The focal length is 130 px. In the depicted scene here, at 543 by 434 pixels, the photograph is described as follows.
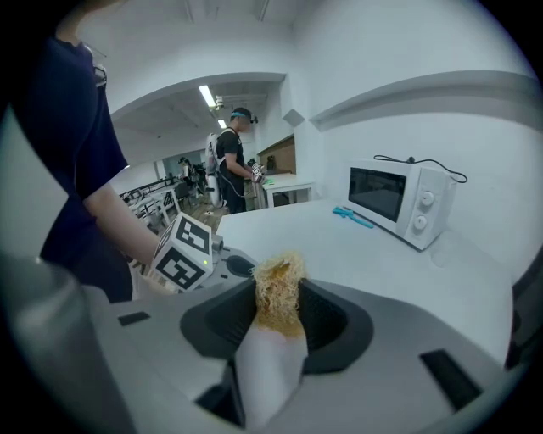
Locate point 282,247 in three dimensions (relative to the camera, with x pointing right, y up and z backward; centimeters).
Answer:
(2.2, -10.6, -40.3)

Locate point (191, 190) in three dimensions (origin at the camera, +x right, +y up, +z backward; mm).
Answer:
(-2521, 742, -3365)

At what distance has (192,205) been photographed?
3226 mm

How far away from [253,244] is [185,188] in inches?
141.20

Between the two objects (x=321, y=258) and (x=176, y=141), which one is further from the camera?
(x=176, y=141)

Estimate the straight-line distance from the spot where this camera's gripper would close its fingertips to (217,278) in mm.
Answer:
110

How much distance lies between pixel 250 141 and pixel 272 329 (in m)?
5.806

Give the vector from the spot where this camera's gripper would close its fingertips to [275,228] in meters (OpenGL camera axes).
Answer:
(0.004, -0.001, -0.411)

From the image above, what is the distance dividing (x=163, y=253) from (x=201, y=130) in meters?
5.976

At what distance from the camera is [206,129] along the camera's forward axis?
4160 mm

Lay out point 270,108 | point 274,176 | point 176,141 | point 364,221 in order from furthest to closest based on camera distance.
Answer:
point 176,141 → point 270,108 → point 274,176 → point 364,221

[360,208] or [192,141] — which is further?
[192,141]

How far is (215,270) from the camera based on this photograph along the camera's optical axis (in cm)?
17.8

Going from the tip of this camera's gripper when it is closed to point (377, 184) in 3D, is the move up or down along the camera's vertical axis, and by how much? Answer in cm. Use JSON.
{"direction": "up", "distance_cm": 17.1}

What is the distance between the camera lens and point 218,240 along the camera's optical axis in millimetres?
200

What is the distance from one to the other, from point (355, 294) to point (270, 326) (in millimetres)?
80

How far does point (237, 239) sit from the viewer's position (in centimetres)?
46.1

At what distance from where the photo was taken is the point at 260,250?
39.9 centimetres

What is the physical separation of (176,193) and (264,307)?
3682mm

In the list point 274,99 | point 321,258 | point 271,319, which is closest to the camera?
point 271,319

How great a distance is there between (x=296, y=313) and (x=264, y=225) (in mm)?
456

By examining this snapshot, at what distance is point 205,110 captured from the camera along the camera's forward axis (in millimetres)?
3354

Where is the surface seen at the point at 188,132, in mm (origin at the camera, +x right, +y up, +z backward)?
(-3452, 3273, -3957)

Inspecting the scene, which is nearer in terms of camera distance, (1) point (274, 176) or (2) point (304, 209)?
(2) point (304, 209)

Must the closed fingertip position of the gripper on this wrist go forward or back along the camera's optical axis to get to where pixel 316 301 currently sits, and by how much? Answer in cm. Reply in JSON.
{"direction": "back", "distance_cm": 3.2}

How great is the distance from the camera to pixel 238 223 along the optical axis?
579 mm

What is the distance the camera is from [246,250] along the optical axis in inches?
15.82
